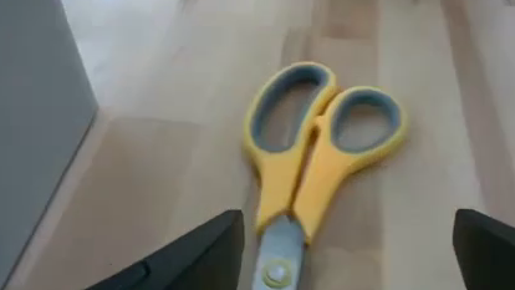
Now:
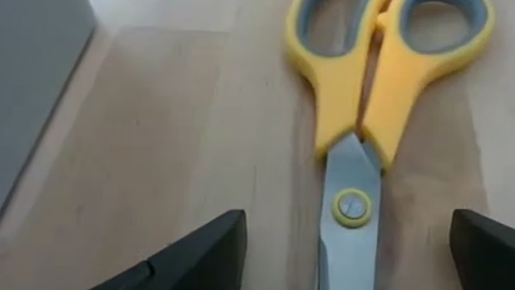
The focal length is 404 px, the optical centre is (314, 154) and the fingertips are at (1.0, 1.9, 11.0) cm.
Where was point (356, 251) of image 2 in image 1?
out of view
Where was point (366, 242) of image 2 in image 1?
out of view
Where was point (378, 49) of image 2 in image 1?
[314, 145]
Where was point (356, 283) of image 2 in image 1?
out of view
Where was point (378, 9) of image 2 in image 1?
[317, 112]
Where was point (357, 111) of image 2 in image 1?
[290, 197]
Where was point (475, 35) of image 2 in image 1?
[388, 138]
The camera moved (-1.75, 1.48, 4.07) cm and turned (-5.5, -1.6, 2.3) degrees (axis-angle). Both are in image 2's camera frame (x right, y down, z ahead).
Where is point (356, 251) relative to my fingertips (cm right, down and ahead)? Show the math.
In image 1: out of view, so can't triangulate
Depth by eye ≈ 9.9 cm
Right of the camera = (x - centre x) · depth / focal length = (356 - 314) · 9.9 / 404 = 1.0 cm
Down from the camera = (y - centre y) · depth / focal length = (251 - 154) · 9.9 / 404 = 2.4 cm
Offset = (right, down, depth) - fingertips = (1.0, 2.4, 9.9) - (1.0, 1.9, 11.0) = (0.0, 0.5, -1.1) cm
If I closed now, would that point be between the fingertips? yes
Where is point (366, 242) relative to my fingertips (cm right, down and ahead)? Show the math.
In image 1: out of view, so can't triangulate
Depth by eye ≈ 10.1 cm
Right of the camera = (x - centre x) · depth / focal length = (366 - 314) · 10.1 / 404 = 1.3 cm
Down from the camera = (y - centre y) · depth / focal length = (242 - 154) · 10.1 / 404 = 2.2 cm
Offset = (right, down, depth) - fingertips = (1.3, 2.2, 10.1) - (1.0, 1.9, 11.0) = (0.3, 0.3, -0.9) cm
If I closed now, would that point be between the fingertips? yes
